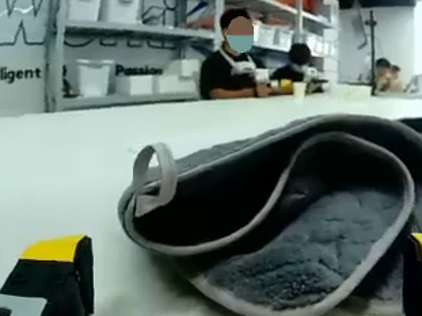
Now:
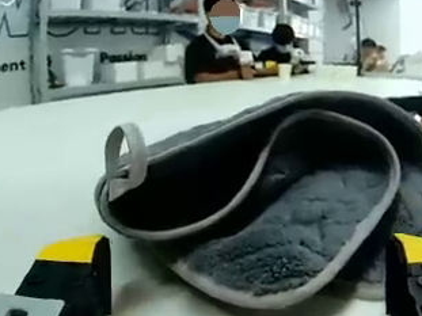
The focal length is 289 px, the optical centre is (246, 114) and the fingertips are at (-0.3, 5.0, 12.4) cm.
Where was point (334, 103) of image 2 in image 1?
[353, 127]
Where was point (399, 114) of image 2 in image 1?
[413, 137]
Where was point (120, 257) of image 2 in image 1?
[138, 269]
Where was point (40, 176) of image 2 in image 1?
[55, 186]
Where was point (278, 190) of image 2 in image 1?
[297, 209]
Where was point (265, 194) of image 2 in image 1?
[285, 213]
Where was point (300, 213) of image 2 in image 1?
[319, 232]
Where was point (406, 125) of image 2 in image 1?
[420, 147]
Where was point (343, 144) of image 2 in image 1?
[360, 166]
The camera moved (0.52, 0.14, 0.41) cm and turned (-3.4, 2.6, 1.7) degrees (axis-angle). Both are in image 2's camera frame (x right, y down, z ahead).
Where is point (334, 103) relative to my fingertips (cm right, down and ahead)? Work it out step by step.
Same point in image 1: (353, 127)
Lens distortion: small
Corrected for the turn = (353, 127) rotated by (3.4, -2.6, -1.7) degrees = (338, 107)
Disparity in x = 338 - 334 = 4 px, too small to triangulate
Depth ≈ 17.6 cm
Right of the camera = (x - centre x) × depth / focal length = (334 - 246) × 17.6 / 289 = 5.4 cm
Down from the camera = (y - centre y) × depth / focal length = (103 - 114) × 17.6 / 289 = -0.7 cm
From the fingertips = (right, down, depth) - fingertips = (5.4, -0.7, 17.6) - (-0.3, 5.0, 12.4) = (5.7, -5.7, 5.2) cm
Between the fingers? no
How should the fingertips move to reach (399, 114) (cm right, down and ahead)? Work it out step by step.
Same point in image 1: (413, 137)
Lens distortion: too large to triangulate
Depth ≈ 17.3 cm
Right of the camera ≈ 10.1 cm
Down from the camera ≈ 0.0 cm
From the fingertips = (right, down, depth) - fingertips = (10.1, 0.0, 17.3) - (-0.3, 5.0, 12.4) = (10.4, -5.0, 4.9) cm
Between the fingers? no
